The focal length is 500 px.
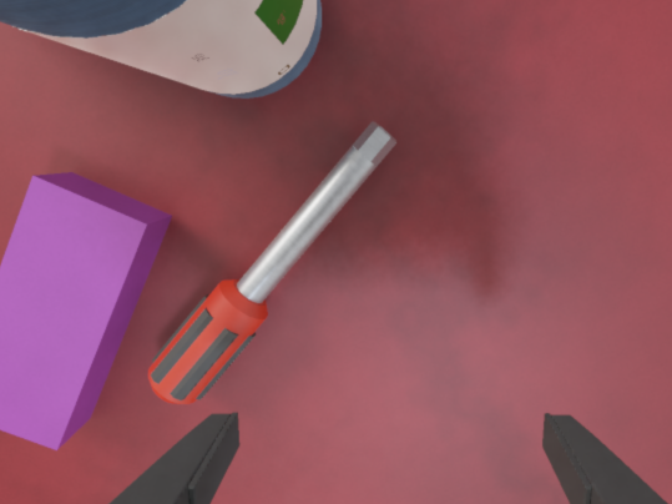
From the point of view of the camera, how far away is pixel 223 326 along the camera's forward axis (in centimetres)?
15.9

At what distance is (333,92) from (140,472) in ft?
0.497

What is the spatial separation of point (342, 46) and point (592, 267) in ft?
0.373

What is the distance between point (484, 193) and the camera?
163 mm

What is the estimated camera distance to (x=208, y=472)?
11.1 cm

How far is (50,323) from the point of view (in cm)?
16.4

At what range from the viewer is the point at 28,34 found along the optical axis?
165mm

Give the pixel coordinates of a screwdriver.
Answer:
[244, 297]

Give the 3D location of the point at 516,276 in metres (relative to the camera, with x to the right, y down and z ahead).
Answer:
(0.064, 0.009, 0.168)

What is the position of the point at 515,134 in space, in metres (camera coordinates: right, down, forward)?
(0.060, -0.039, 0.158)

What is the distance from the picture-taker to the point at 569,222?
0.163 meters

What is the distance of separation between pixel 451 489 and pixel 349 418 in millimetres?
49

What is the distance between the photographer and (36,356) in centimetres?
16.6

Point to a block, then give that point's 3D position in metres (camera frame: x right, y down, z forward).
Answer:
(59, 308), at (-0.081, 0.017, 0.162)

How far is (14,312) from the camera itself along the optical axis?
16.4 cm
